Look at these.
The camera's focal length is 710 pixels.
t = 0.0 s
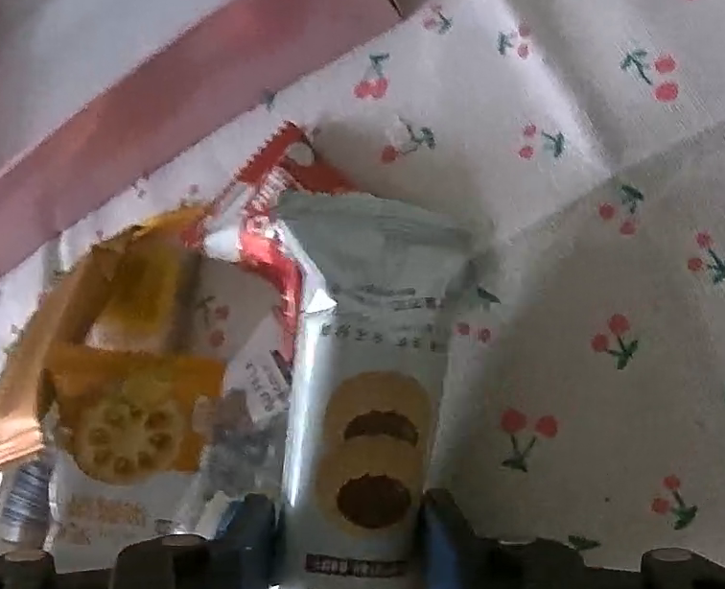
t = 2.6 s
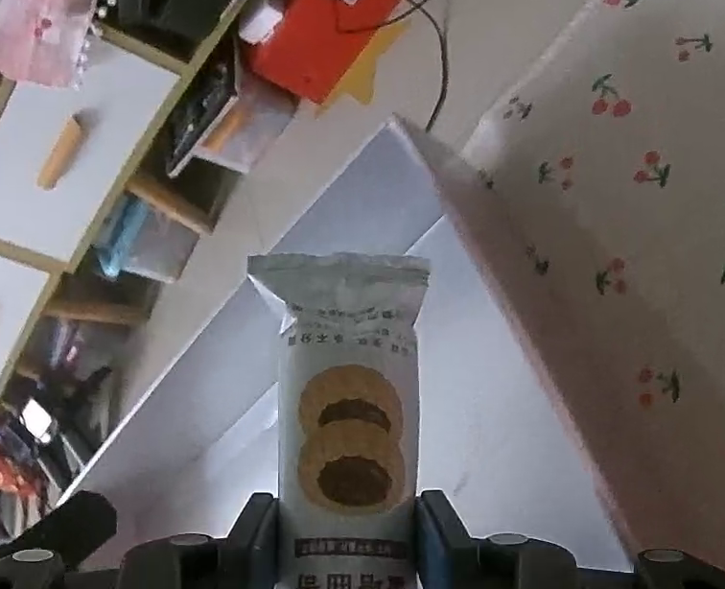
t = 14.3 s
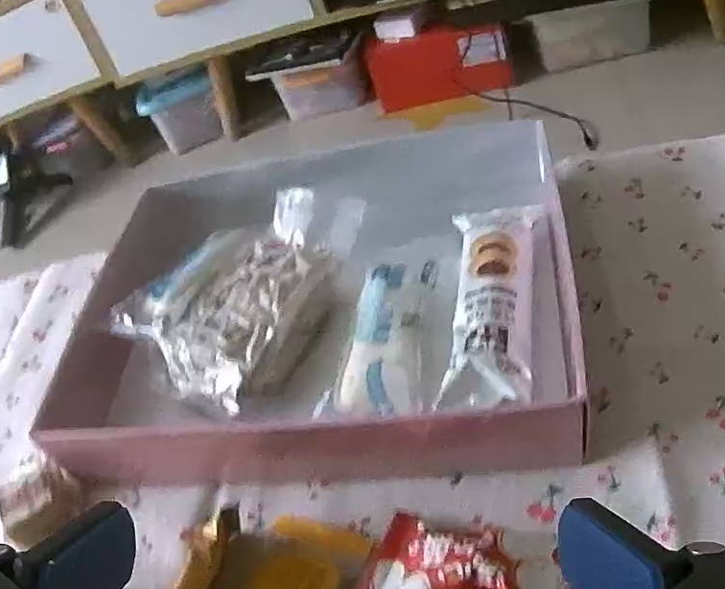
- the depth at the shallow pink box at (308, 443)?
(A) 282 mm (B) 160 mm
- A
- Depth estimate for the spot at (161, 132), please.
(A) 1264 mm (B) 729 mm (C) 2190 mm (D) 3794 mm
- A
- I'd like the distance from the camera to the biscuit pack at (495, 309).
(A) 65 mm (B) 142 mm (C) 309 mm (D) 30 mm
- C
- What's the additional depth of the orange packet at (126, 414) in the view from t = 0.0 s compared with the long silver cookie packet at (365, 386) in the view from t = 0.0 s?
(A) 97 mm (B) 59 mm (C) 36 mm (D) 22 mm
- B
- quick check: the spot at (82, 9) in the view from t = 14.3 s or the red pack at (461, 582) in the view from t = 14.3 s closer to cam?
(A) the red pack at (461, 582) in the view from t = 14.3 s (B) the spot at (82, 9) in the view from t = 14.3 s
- A
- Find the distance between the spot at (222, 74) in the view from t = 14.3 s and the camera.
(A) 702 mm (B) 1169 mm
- B
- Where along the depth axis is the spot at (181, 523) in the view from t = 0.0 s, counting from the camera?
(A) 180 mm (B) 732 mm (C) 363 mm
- A
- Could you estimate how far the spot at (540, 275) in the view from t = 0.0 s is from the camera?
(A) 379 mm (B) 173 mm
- B
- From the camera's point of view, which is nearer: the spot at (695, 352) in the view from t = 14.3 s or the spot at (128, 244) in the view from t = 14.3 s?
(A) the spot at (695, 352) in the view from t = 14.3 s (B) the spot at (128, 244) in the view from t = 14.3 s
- A
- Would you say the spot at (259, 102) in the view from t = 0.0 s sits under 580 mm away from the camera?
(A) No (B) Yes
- B
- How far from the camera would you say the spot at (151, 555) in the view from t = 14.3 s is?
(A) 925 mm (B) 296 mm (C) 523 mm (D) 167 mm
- B
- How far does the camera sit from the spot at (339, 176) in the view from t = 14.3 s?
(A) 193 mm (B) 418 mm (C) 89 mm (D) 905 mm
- B
